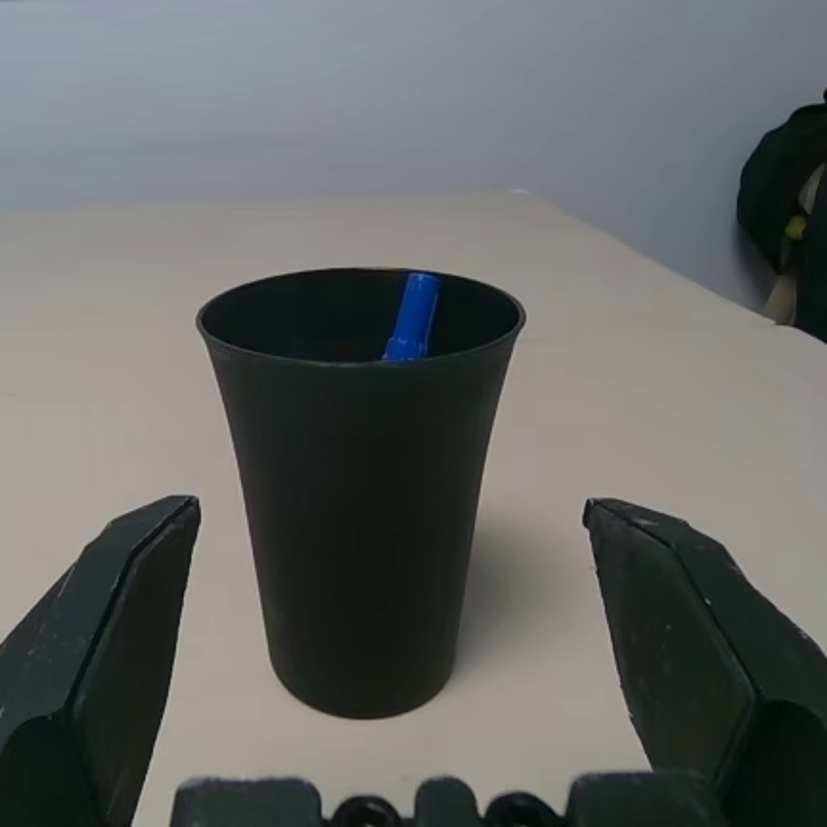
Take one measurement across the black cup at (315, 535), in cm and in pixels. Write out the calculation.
Actual size ≈ 12.8 cm
Edges: (285, 688), (370, 268)
Size in the image = √((370 − 285)² + (688 − 268)²) = 429 px
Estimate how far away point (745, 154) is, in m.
1.23
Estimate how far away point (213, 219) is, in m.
0.91
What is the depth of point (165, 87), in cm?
116.4
